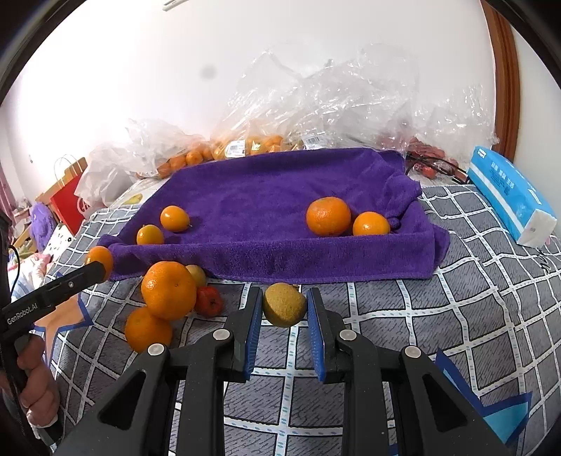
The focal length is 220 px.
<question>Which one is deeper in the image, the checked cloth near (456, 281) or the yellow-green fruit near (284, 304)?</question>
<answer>the checked cloth</answer>
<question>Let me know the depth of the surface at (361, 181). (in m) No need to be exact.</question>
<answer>0.26 meters</answer>
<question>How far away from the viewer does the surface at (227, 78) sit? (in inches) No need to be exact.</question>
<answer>15 inches</answer>
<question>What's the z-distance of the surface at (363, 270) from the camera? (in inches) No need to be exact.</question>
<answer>6 inches</answer>
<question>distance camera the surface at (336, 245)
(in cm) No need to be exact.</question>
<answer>15 centimeters</answer>
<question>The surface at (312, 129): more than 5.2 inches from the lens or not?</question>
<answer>yep</answer>
